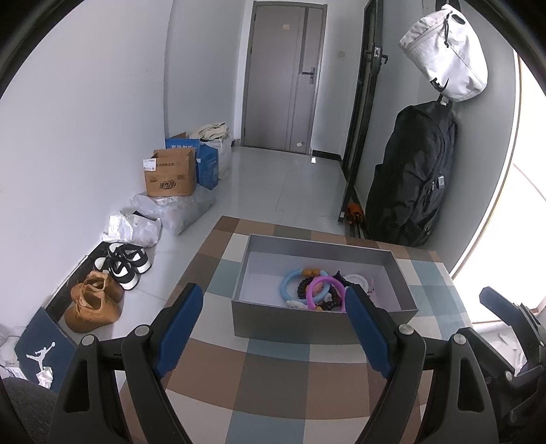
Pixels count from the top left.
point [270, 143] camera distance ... 93.1 inches
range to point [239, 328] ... 7.3 inches
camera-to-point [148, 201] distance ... 37.0 inches
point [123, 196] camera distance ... 33.8 inches
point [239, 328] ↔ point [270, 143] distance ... 97.3 inches
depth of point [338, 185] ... 66.1 inches
